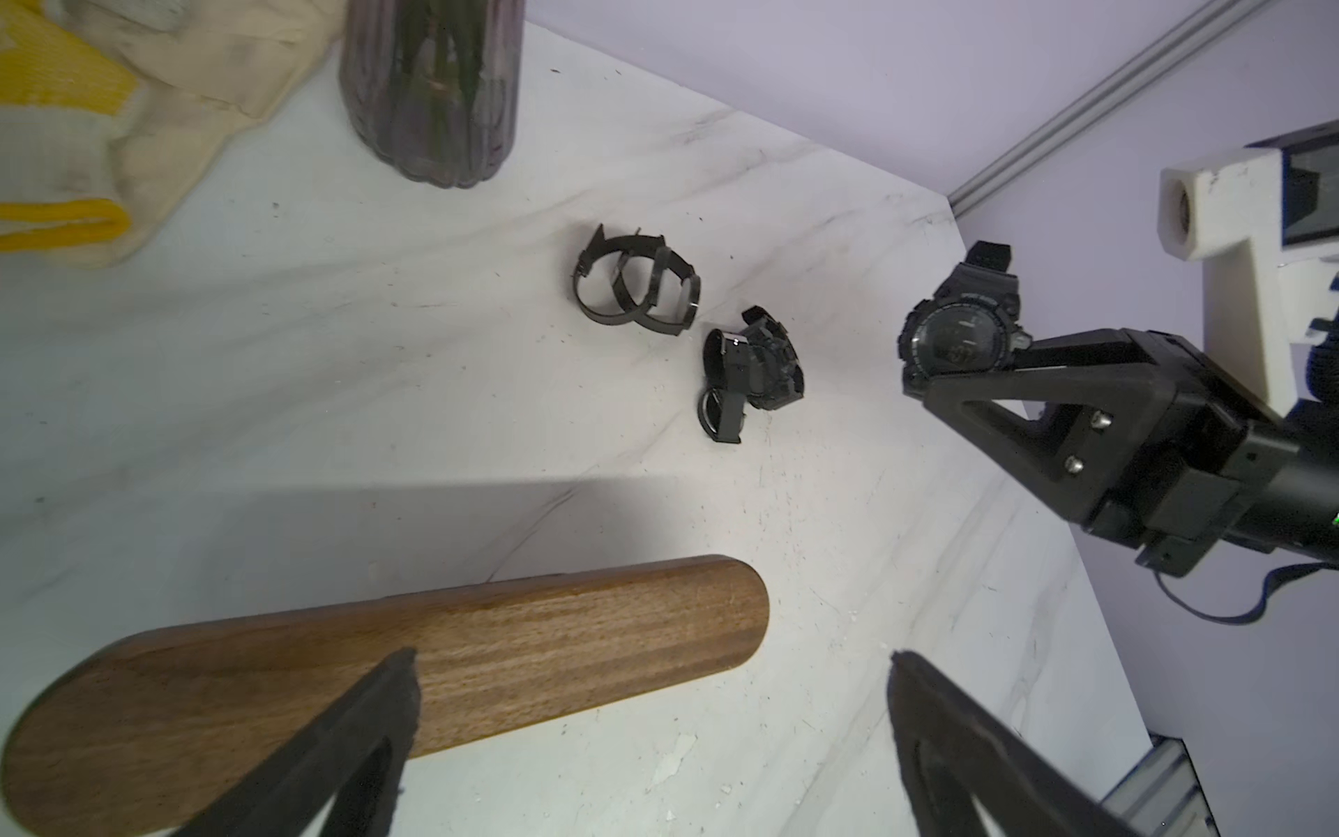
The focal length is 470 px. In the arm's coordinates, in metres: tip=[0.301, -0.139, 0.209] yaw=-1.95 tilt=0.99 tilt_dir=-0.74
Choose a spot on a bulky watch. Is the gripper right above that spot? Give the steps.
Bulky watch: at (754, 371)
Where the gripper would land: (528, 663)
Gap right in the picture ~ 0.171 m
Gap up in the picture ~ 0.190 m
Picture right, in the arm's axes = (cos(yaw), sin(yaw)) = (cos(-1.95), sin(-1.95)) = (-0.370, -0.929)
Picture up, in the arm's axes = (-sin(yaw), cos(yaw)) = (0.929, -0.370)
Move = gap right * picture right + gap up * picture up = 0.171 * (-0.370, -0.929) + 0.190 * (0.929, -0.370) = (0.113, -0.229) m
Goal = tip + move = (0.301, -0.139) + (0.113, -0.229) = (0.414, -0.368) m
Length of the move = sqrt(0.113**2 + (-0.229)**2) = 0.255 m
Lined up (within 0.02 m)? 0.255 >= 0.02, so no
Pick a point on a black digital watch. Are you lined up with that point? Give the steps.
Black digital watch: at (957, 336)
Where the gripper would land: (528, 663)
Gap right in the picture ~ 0.165 m
Gap up in the picture ~ 0.131 m
Picture right, in the arm's axes = (cos(yaw), sin(yaw)) = (cos(-1.95), sin(-1.95)) = (-0.370, -0.929)
Picture up, in the arm's axes = (-sin(yaw), cos(yaw)) = (0.929, -0.370)
Move = gap right * picture right + gap up * picture up = 0.165 * (-0.370, -0.929) + 0.131 * (0.929, -0.370) = (0.061, -0.202) m
Goal = tip + move = (0.301, -0.139) + (0.061, -0.202) = (0.362, -0.341) m
Length of the move = sqrt(0.061**2 + (-0.202)**2) = 0.211 m
Lined up (within 0.02 m)? 0.211 >= 0.02, so no
